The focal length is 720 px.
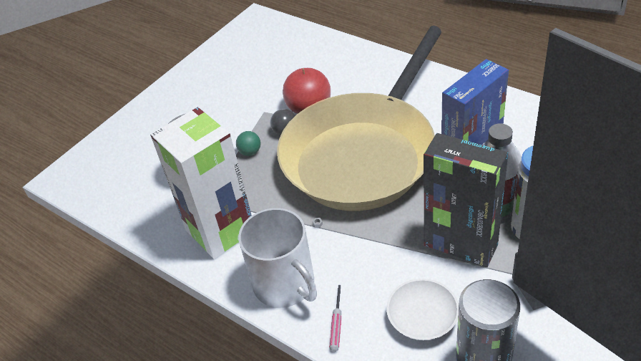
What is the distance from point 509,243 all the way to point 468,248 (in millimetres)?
71

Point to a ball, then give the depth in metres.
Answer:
(280, 120), 1.160 metres

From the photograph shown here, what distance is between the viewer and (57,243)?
2.21m

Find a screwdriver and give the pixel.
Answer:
(335, 325)

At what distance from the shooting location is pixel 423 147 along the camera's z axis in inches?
43.60

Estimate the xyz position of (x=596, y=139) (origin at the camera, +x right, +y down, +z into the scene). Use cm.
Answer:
(23.9, -3.6, 62.9)

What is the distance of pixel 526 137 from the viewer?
1135mm

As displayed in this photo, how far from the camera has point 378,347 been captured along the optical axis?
906mm

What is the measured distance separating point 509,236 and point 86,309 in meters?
1.41

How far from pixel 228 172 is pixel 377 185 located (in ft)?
0.81

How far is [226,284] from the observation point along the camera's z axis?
1.00m

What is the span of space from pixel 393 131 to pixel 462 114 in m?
0.24

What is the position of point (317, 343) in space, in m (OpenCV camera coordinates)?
(-0.004, 0.206, 0.919)

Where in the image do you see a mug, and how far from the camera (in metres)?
[284,271], 0.908 metres

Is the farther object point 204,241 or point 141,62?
point 141,62

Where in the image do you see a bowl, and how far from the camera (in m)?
(423,309), 0.933 m

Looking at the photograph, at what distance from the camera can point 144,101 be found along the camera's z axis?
1.30m

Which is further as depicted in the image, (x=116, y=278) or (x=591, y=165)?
(x=116, y=278)

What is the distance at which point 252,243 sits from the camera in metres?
0.97

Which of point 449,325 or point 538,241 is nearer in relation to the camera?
point 538,241

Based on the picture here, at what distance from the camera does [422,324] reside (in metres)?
0.92
